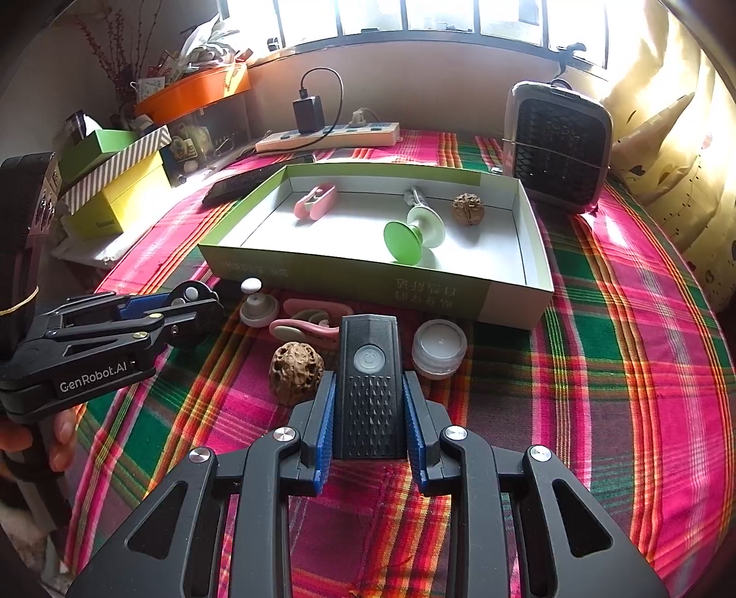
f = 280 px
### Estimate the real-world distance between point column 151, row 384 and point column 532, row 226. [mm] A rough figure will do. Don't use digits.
Two hundred ninety-three millimetres

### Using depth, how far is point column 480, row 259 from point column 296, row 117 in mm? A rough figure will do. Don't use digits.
Four hundred twelve millimetres

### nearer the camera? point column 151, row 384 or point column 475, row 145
Point column 151, row 384

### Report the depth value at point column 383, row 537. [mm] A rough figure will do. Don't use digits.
Ninety-two millimetres

